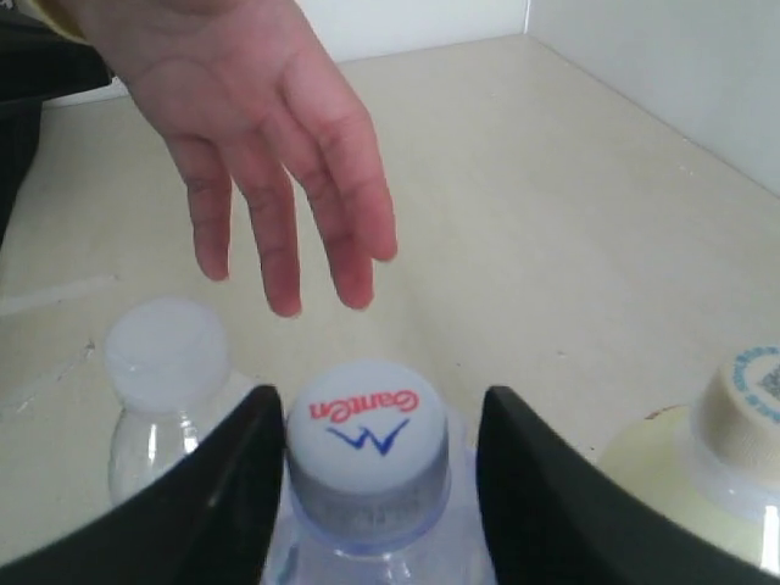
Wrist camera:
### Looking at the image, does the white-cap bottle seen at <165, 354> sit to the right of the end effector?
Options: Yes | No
No

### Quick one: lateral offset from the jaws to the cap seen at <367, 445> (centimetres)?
0.3 cm left

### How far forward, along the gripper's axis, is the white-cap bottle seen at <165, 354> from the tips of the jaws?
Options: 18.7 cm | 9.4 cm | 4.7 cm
4.7 cm

